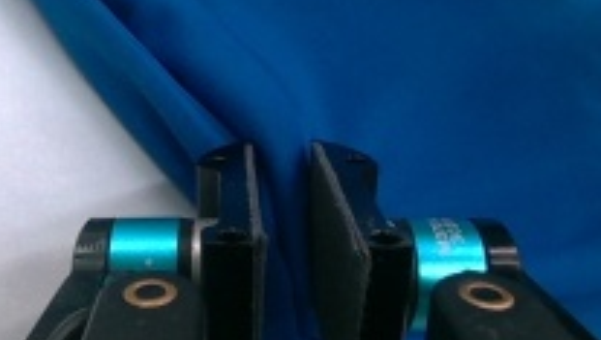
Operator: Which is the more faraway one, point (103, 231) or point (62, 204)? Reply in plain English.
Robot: My answer is point (62, 204).
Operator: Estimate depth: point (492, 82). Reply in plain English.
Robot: Roughly 169 millimetres.
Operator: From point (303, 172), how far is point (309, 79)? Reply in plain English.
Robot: roughly 27 millimetres
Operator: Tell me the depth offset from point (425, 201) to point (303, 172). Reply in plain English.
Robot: Approximately -30 millimetres.
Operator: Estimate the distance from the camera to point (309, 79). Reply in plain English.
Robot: That's 131 millimetres.
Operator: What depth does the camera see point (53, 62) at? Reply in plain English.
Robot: It's about 113 millimetres away.
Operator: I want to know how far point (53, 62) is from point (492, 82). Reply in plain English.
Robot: The distance is about 109 millimetres.
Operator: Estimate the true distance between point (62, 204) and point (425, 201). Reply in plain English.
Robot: That's roughly 77 millimetres.
